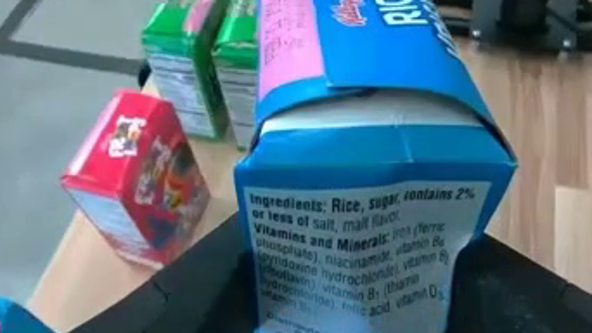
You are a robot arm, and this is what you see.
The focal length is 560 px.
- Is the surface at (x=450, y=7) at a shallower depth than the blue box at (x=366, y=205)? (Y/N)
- N.
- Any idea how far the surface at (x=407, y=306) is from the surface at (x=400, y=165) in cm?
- 3 centimetres.
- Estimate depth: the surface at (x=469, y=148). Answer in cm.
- 8 centimetres.
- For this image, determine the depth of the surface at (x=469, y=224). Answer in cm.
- 8 centimetres.
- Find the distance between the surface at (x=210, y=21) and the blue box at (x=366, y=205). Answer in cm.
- 34 centimetres.
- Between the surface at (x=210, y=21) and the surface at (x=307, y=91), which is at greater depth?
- The surface at (x=210, y=21).
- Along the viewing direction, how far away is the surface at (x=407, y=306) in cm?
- 9 centimetres.
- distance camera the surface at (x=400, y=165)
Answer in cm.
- 7 centimetres.
